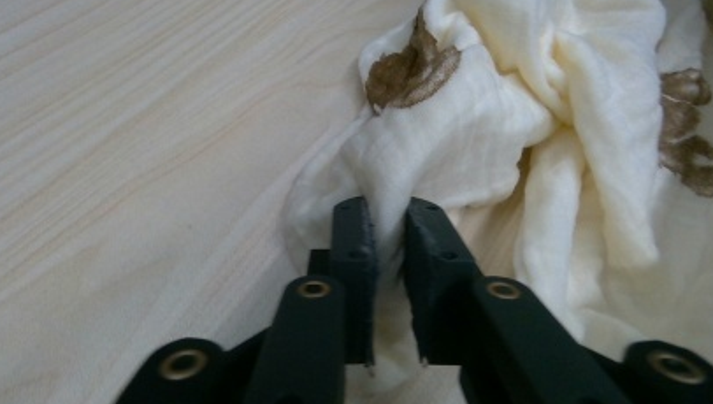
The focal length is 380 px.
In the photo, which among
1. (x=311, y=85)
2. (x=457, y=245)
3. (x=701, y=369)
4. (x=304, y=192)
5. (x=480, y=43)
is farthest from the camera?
(x=311, y=85)

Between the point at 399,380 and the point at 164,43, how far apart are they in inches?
6.28

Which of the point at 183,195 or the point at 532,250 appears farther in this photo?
the point at 183,195

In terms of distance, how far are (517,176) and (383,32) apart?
0.316ft

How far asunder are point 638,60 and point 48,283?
17.9 centimetres

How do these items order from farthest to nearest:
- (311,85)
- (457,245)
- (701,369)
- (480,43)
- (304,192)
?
(311,85), (304,192), (480,43), (457,245), (701,369)

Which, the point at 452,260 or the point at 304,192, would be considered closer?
the point at 452,260

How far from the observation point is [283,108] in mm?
148

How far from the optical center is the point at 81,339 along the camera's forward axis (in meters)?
0.107

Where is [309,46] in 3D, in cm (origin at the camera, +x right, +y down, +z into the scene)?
(-2.0, -6.6, 16.3)

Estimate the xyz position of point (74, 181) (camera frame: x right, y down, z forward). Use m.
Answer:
(-0.097, -0.007, 0.129)

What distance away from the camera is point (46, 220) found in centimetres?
12.3

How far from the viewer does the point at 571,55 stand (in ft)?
0.325

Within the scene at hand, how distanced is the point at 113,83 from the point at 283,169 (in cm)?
8.0

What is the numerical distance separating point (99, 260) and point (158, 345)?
3.4cm

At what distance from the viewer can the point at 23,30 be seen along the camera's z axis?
0.160m

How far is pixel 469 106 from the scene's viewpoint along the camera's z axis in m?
0.093

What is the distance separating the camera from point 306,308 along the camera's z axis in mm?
64

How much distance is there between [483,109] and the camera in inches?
3.70

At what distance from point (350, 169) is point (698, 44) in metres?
0.177

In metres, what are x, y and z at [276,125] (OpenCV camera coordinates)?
(-0.030, -0.029, 0.144)

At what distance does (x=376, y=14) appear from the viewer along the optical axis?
0.570 ft

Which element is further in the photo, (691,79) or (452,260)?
(691,79)
